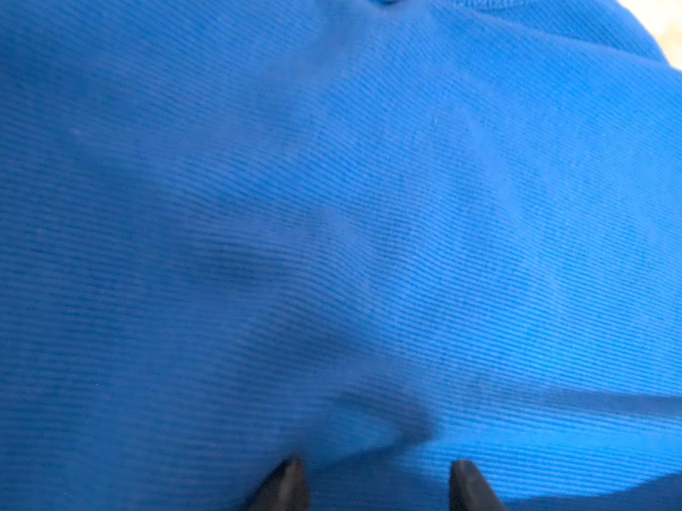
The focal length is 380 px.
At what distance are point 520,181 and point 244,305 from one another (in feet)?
0.293

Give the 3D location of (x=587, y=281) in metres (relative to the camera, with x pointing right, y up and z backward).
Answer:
(0.080, -0.008, -0.117)

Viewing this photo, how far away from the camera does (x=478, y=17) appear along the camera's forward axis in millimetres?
120

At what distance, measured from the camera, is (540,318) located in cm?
10.9

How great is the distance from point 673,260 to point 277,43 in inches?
5.95

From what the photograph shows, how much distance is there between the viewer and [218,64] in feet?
0.339

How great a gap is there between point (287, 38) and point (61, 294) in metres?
0.082

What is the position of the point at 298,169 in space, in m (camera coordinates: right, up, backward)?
(-0.010, 0.021, -0.101)

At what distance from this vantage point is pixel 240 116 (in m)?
0.101

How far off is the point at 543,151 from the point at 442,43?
46 millimetres

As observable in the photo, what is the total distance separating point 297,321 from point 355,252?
0.89 inches

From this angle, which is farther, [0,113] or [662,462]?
[662,462]

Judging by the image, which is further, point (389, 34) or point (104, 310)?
point (389, 34)

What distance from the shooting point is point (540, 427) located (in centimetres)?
10.5

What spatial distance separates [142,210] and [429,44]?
0.092m

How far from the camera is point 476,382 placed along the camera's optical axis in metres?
0.103

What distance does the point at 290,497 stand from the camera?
80mm

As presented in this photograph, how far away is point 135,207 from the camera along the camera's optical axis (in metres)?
0.093

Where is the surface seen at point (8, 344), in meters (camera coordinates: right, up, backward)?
(-0.069, -0.017, -0.085)

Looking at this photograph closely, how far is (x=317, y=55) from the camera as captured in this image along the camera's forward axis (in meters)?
0.109
